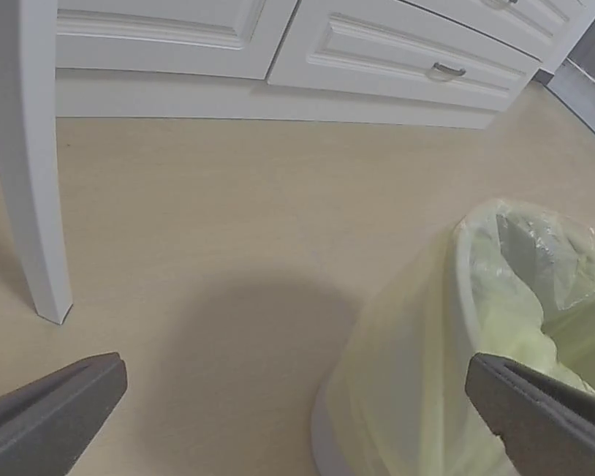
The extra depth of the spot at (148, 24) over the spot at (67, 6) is 6.3 cm.
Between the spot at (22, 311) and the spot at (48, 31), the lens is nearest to the spot at (48, 31).
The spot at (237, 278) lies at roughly 42.0 cm from the camera.
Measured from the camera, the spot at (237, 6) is 41.2 cm away.
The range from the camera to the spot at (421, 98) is 74.7 cm.
